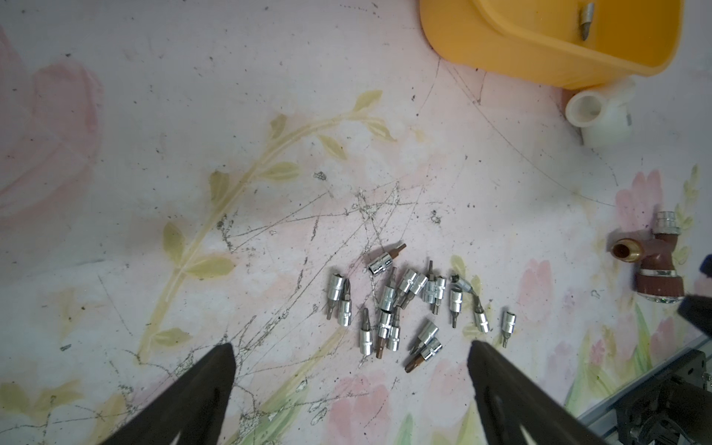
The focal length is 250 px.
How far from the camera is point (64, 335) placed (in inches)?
5.85

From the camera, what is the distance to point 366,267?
0.208m

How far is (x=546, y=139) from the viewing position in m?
0.267

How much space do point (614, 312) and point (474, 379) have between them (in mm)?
370

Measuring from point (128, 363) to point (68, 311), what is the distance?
0.045 m

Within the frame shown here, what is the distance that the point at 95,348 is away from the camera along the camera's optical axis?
15.4 cm

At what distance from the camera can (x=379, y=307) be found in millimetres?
209

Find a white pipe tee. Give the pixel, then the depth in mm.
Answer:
(600, 116), 244 mm

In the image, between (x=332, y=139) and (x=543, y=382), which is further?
(x=543, y=382)

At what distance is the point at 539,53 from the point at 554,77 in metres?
0.062

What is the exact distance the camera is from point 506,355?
10.37 inches

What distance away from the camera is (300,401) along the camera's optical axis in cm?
19.5

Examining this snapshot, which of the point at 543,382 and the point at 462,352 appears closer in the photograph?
the point at 462,352

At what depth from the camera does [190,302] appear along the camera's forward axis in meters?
0.169

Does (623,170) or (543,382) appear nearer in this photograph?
(543,382)

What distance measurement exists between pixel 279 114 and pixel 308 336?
0.520 ft

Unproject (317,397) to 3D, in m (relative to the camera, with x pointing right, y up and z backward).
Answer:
(-0.027, -0.135, -0.200)

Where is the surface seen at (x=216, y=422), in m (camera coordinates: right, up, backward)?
(-0.046, -0.065, -0.084)
